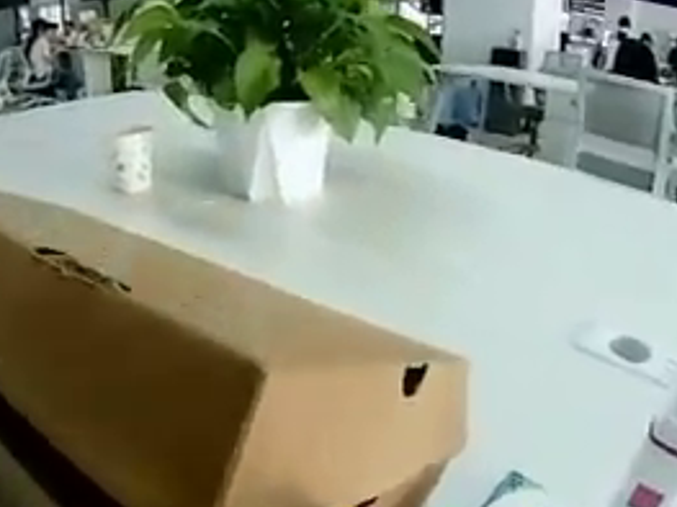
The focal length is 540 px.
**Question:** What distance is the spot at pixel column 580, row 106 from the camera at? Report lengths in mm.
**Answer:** about 2274mm

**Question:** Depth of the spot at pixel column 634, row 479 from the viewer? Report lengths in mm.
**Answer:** about 203mm

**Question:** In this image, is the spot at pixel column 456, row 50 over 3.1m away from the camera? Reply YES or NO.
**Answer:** YES

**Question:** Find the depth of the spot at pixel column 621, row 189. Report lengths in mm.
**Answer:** about 888mm

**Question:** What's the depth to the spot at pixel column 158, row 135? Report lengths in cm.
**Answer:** about 103.0cm

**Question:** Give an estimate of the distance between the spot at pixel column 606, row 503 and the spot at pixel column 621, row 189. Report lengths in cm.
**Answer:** about 76.7cm

